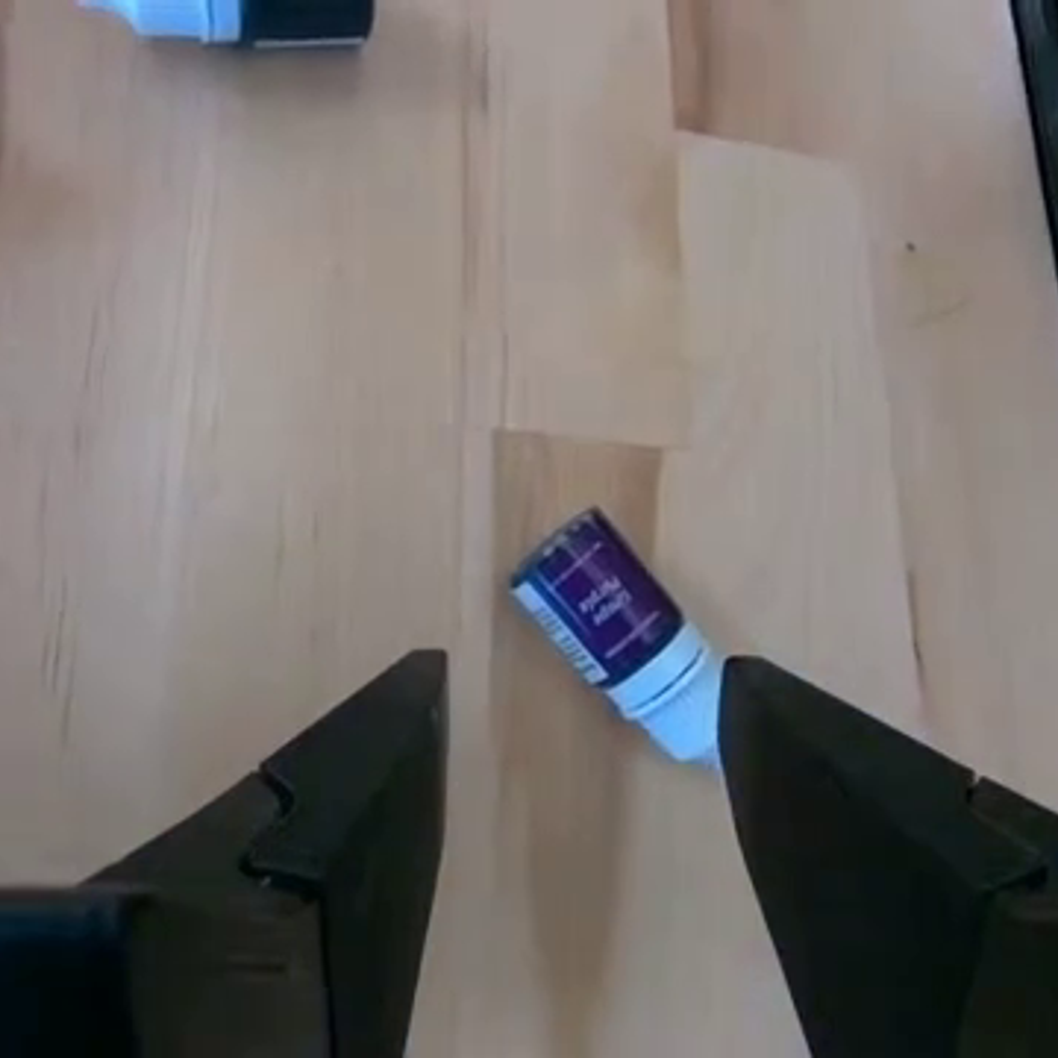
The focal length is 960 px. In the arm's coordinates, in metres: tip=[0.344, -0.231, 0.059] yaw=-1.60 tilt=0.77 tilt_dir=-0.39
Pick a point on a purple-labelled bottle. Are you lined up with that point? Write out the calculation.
Purple-labelled bottle: pixel (603, 624)
Where the gripper would land if lowered vertically: (490, 755)
Gap right in the picture ≈ 0.012 m
Gap up in the picture ≈ 0.017 m
Picture right, in the arm's axes = (cos(yaw), sin(yaw)) = (cos(-1.60), sin(-1.60)) = (-0.029, -1.000)
Picture up, in the arm's axes = (-sin(yaw), cos(yaw)) = (1.000, -0.029)
Move = gap right × picture right + gap up × picture up = 0.012 × (-0.029, -1.000) + 0.017 × (1.000, -0.029) = (0.017, -0.012) m
Goal = tip + move = (0.344, -0.231) + (0.017, -0.012) = (0.361, -0.243) m
Length of the move = √(0.017² + (-0.012)²) = 0.021 m
Lined up (within 0.02 m)? 0.021 ≥ 0.02, so no
